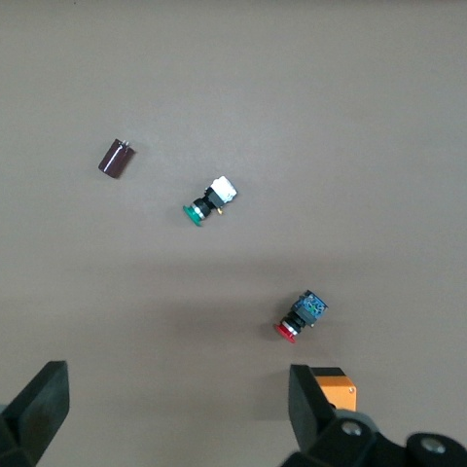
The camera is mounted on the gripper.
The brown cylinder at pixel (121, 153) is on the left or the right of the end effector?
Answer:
Left
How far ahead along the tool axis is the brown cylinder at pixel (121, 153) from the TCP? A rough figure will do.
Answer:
40 cm
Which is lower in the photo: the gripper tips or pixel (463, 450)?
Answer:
Pixel (463, 450)
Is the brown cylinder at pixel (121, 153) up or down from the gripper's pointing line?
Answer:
Up
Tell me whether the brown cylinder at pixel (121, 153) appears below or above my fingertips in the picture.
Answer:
Above
